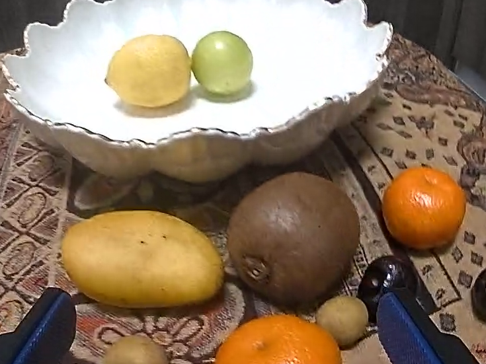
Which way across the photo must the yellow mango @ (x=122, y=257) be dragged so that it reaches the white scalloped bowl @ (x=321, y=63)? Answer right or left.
Right

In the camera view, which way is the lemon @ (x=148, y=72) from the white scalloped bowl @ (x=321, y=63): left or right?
Left

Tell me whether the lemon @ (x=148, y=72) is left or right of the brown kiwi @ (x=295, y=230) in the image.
Left

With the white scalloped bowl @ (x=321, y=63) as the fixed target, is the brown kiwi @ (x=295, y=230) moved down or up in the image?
Up

